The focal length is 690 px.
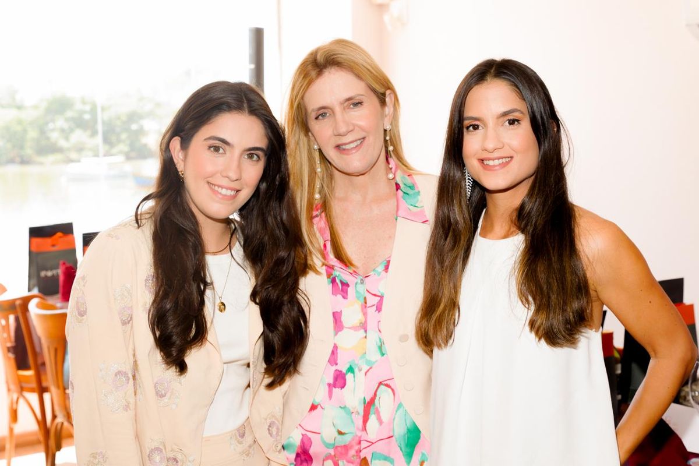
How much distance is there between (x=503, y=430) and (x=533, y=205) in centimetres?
56

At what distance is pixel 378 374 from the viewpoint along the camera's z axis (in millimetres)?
1993

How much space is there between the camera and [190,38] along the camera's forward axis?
5691 mm

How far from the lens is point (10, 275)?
483 cm

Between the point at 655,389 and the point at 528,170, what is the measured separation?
608 mm

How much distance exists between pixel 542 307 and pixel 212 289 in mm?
896

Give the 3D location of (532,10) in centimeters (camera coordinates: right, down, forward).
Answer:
(105, -127, 396)

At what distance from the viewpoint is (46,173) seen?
16.6 feet

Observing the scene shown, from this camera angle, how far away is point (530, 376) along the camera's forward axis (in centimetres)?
167

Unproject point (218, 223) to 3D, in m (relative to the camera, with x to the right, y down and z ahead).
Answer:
(-0.39, -0.03, 2.06)

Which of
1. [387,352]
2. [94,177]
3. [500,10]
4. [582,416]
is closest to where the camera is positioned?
[582,416]

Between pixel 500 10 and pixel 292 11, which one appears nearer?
pixel 500 10

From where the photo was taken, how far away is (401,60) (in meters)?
5.47

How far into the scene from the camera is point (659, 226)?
10.9ft

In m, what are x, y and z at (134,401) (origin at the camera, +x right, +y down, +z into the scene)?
(-0.55, 0.43, 1.76)

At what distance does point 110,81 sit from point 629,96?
3.74 meters

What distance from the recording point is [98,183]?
17.4 ft

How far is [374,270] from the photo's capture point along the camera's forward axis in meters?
2.08

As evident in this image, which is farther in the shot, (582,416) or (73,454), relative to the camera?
(73,454)

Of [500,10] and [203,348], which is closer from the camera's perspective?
[203,348]

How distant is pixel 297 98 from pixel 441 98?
9.48 ft

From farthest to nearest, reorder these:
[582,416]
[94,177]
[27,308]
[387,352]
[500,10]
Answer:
[94,177] → [500,10] → [27,308] → [387,352] → [582,416]

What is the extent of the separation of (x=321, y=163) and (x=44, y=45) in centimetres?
352
